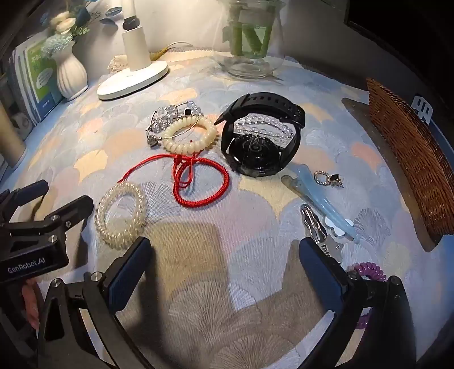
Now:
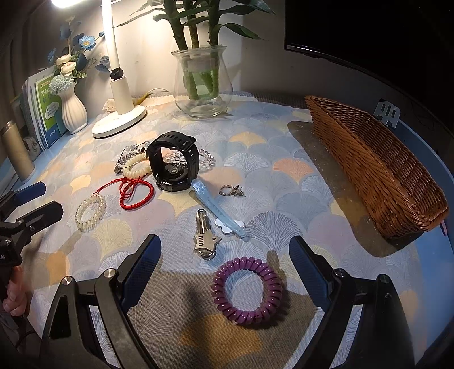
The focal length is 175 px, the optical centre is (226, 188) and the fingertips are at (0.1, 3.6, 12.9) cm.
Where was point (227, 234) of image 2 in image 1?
[339, 237]
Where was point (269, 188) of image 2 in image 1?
[359, 178]
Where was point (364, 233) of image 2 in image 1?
[420, 230]
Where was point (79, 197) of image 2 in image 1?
[95, 187]
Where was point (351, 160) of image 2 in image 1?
[414, 158]
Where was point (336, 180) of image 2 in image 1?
[397, 173]
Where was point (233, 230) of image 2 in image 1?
[346, 231]
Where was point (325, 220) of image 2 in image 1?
[401, 216]
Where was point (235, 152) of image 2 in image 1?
[312, 128]
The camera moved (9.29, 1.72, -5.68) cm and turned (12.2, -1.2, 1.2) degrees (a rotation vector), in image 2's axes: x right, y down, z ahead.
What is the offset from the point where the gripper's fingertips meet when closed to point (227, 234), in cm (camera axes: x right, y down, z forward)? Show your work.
Same point in image 1: (339, 237)
Lens distortion: too large to triangulate
Depth by eye ≈ 15.8 cm
Right of the camera = (x − centre x) × depth / focal length = (227 − 226) × 15.8 / 175 = 0.1 cm
Down from the camera = (y − centre y) × depth / focal length = (234 − 188) × 15.8 / 175 = 4.2 cm
Offset = (right, down, depth) − fingertips = (0.1, 4.2, 15.8) − (0.1, 3.6, 12.9) = (0.0, 0.6, 2.9) cm
Between the fingers? no
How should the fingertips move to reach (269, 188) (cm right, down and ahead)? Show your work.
Same point in image 1: (359, 178)
Lens distortion: too large to triangulate
Depth by eye ≈ 19.9 cm
Right of the camera = (x − centre x) × depth / focal length = (269 − 226) × 19.9 / 175 = 4.9 cm
Down from the camera = (y − centre y) × depth / focal length = (188 − 188) × 19.9 / 175 = 0.0 cm
Offset = (right, down, depth) − fingertips = (4.9, 0.0, 19.9) − (0.1, 3.6, 12.9) = (4.8, -3.6, 7.0) cm
Between the fingers? no
